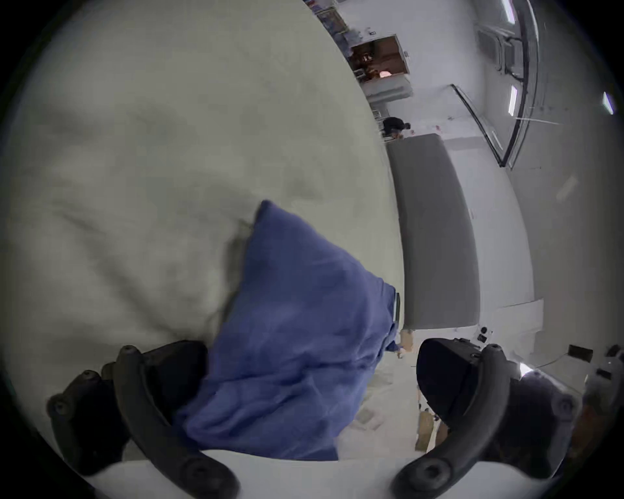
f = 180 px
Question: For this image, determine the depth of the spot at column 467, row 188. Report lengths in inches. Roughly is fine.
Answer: 203 inches

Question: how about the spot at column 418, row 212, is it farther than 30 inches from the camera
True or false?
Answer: true

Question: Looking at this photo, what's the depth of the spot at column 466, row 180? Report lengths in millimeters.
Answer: 5202 millimeters

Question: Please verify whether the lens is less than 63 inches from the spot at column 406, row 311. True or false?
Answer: true

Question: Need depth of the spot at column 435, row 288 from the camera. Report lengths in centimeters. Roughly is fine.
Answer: 94 centimeters

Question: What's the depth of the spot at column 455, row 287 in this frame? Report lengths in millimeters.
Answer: 876 millimeters

